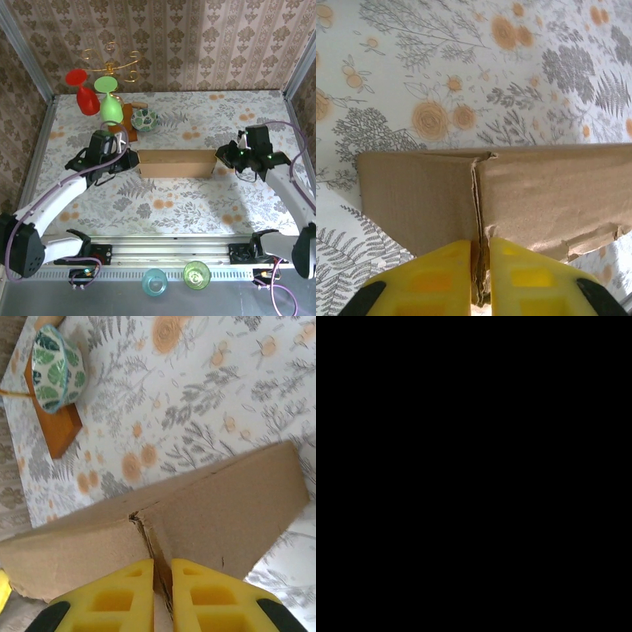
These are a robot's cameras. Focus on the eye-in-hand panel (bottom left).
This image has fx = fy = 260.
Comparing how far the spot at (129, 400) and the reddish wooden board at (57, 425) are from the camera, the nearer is the spot at (129, 400).
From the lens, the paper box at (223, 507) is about 12.5cm away.
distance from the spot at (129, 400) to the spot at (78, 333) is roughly 16.7cm
